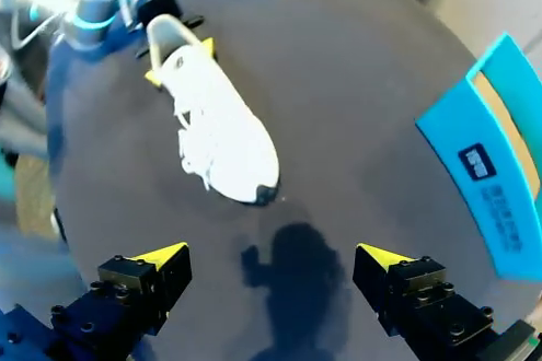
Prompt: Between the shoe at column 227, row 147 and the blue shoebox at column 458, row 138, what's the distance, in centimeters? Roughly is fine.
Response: The vector from the shoe at column 227, row 147 to the blue shoebox at column 458, row 138 has a length of 31cm.

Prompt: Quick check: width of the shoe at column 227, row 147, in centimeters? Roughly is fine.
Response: Edge to edge, the shoe at column 227, row 147 spans 9cm.

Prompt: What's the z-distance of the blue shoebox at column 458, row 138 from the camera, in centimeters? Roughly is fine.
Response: The blue shoebox at column 458, row 138 appears at a camera distance of 25cm.

